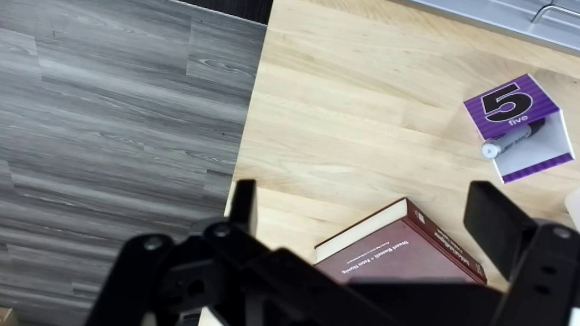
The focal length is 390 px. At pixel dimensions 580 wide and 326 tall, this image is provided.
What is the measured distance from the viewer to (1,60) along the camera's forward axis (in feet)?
4.723

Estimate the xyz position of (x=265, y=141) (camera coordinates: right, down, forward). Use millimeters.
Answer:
(-36, -31, 553)

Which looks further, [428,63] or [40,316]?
[40,316]

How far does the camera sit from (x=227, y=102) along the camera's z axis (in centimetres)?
151.9

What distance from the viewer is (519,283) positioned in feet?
0.290

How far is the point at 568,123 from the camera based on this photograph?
0.511 m

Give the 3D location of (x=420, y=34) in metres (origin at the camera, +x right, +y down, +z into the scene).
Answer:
(0.150, -0.149, 0.444)

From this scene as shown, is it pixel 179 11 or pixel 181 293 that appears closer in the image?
pixel 181 293

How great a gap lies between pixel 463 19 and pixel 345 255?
0.394m

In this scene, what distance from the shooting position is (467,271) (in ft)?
2.129

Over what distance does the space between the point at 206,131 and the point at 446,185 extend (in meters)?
1.194

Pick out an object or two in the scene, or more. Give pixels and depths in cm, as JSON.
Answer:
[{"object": "marker", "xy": [513, 139], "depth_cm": 43.5}, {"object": "box", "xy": [505, 104], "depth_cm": 45.4}]

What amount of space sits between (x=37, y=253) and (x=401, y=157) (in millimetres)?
2380

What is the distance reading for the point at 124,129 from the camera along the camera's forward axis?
1.629 m

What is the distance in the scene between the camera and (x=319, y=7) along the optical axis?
0.431m

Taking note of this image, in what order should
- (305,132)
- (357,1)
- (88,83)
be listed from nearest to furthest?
(357,1), (305,132), (88,83)

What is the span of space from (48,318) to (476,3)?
10.412 ft

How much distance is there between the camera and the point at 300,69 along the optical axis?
0.480 meters
